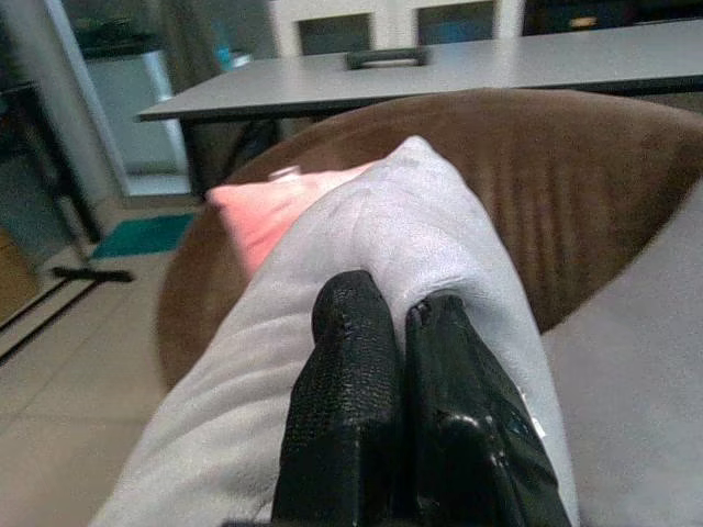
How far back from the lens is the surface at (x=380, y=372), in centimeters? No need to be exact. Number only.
6
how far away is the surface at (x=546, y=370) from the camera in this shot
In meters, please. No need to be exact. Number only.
0.10
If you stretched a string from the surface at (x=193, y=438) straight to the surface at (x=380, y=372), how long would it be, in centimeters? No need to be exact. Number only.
6
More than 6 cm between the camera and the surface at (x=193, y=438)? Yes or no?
Yes
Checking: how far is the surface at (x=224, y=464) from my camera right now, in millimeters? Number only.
95
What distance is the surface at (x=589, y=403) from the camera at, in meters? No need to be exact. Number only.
0.46
